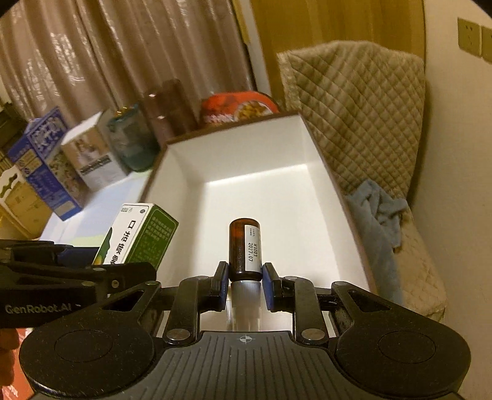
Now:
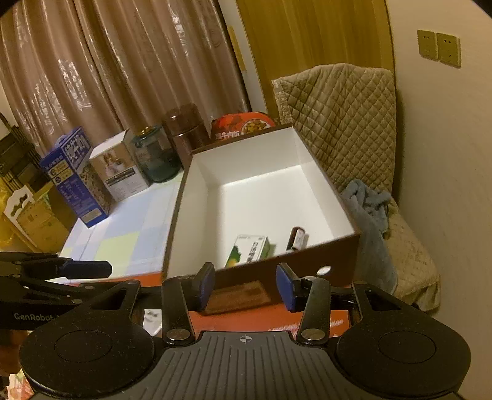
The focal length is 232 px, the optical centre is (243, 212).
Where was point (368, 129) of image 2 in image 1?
[390, 122]
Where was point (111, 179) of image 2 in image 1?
[85, 167]
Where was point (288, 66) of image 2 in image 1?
[299, 38]
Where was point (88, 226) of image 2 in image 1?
[63, 219]
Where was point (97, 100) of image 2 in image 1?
[90, 74]
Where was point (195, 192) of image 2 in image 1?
[167, 196]
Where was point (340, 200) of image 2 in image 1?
[362, 252]
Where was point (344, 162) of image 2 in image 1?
[359, 159]
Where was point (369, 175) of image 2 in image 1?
[385, 176]
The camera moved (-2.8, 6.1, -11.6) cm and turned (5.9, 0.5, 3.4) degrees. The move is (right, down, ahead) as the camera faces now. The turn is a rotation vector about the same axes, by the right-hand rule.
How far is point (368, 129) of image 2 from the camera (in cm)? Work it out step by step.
In image 1: (390, 122)
Lens distortion: too large to triangulate
Estimated depth ≈ 64.8 cm
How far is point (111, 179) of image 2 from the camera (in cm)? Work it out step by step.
In image 1: (85, 167)
Lens distortion: too large to triangulate
Estimated depth ≈ 64.1 cm
